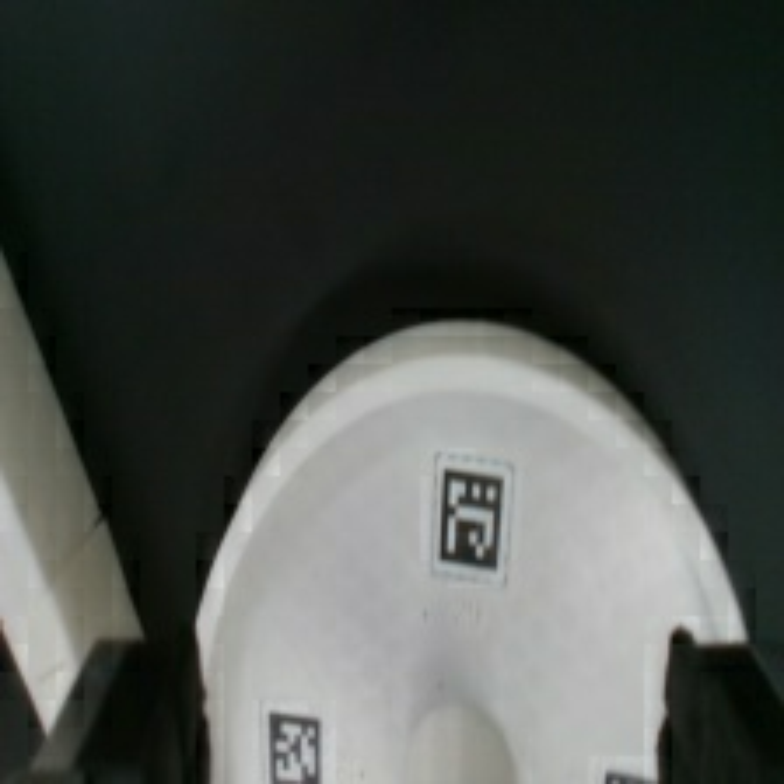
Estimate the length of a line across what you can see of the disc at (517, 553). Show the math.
Physical size ≈ 15.4 cm
Edges: (218, 553), (715, 553)
Size in pixels = 715 − 218 = 497 px
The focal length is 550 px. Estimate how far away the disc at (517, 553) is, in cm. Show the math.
Depth = focal length × physical size / size in pixels = 550 × 15.4 / 497 = 17.0 cm
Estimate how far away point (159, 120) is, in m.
0.17
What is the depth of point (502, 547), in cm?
18.6
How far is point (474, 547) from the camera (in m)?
0.19
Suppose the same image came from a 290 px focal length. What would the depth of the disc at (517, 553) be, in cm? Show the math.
Depth = focal length × physical size / size in pixels = 290 × 15.4 / 497 = 9.0 cm
